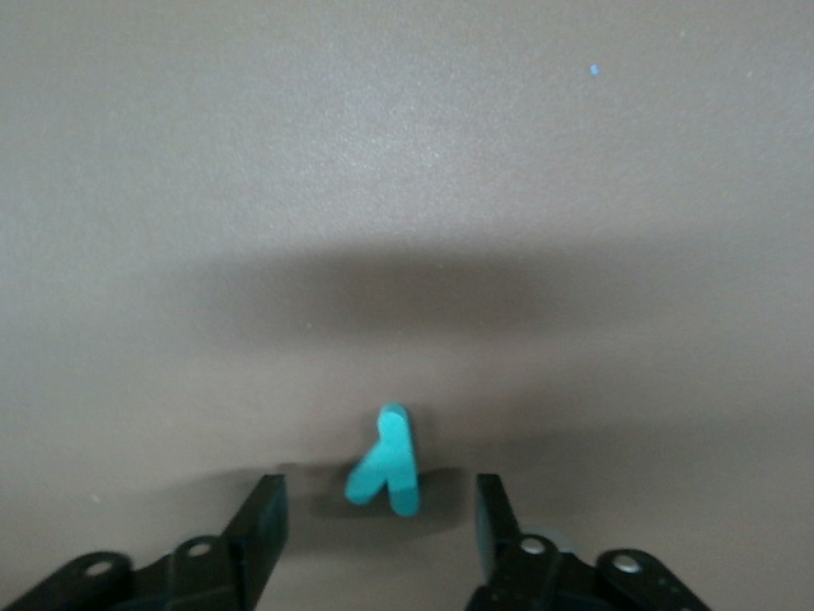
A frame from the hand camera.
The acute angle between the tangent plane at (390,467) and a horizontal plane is 5°.
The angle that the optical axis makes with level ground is 81°.
